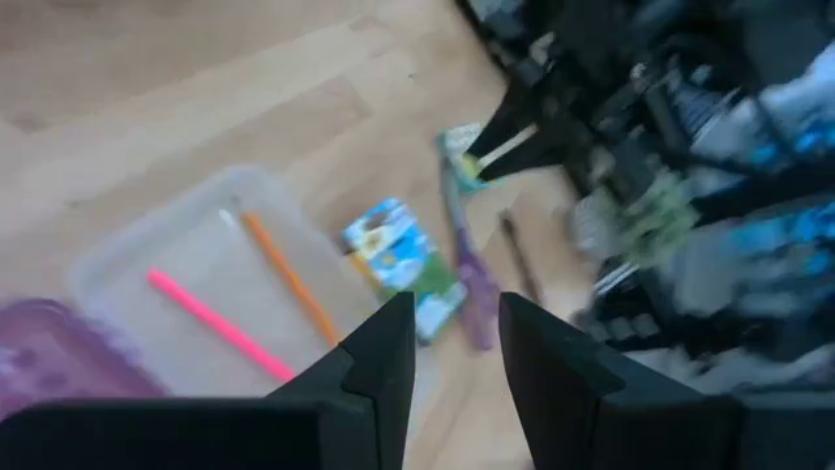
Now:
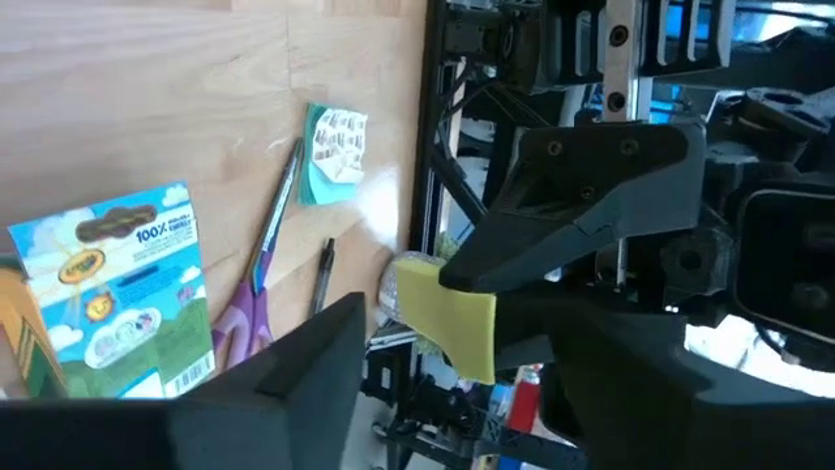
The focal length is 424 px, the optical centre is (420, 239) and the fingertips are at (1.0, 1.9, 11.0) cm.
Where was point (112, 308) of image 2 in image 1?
[395, 260]
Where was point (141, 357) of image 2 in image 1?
[420, 283]
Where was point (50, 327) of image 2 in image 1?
[373, 271]
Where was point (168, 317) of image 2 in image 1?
[423, 262]
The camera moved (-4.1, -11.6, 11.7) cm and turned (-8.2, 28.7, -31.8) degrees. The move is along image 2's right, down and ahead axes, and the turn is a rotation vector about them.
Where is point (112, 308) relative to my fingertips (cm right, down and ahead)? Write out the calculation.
Same point in image 1: (395, 260)
Lens distortion: small
Without the rotation = (395, 260) rotated by (8.2, -28.7, 31.8) degrees = (175, 114)
Disparity in y = 114 - 308 = -194 px
Pixels from centre = 114 - 239 = -125 px
Depth = (focal length * move down - pixels from centre * move ahead) / disparity = (424 * (-11.6) - (-125) * 11.7) / (-194) = (-4918.4 - (-1462.5)) / (-194) = -3455.9 / (-194) = 17.8 cm
Right of the camera: about -13.1 cm
Down from the camera: about 3.0 cm
From the fingertips = (right, down, depth) - fingertips = (-13.1, 3.0, 17.8) - (1.0, 1.9, 11.0) = (-14.1, 1.1, 6.8) cm
Between the fingers? no
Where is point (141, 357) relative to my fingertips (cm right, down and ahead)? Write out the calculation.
Same point in image 1: (420, 283)
Lens distortion: small
Without the rotation = (420, 283) rotated by (8.2, -28.7, 31.8) degrees = (190, 154)
Disparity in y = 154 - 357 = -203 px
Pixels from centre = 154 - 239 = -85 px
Depth = (focal length * move down - pixels from centre * move ahead) / disparity = (424 * (-11.6) - (-85) * 11.7) / (-203) = (-4918.4 - (-994.5)) / (-203) = -3923.9 / (-203) = 19.3 cm
Right of the camera: about -12.8 cm
Down from the camera: about 5.5 cm
From the fingertips = (right, down, depth) - fingertips = (-12.8, 5.5, 19.3) - (1.0, 1.9, 11.0) = (-13.8, 3.6, 8.3) cm
Between the fingers? no
